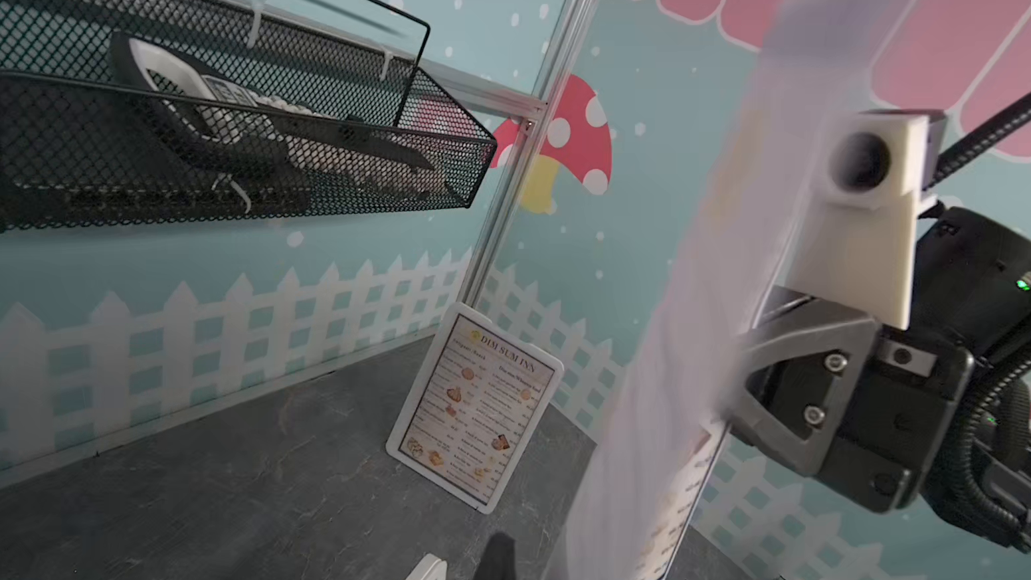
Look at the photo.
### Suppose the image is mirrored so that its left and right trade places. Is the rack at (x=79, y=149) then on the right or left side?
right

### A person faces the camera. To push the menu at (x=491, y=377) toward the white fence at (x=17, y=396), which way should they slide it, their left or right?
right

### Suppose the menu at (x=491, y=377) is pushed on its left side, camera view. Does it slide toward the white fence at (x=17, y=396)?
no

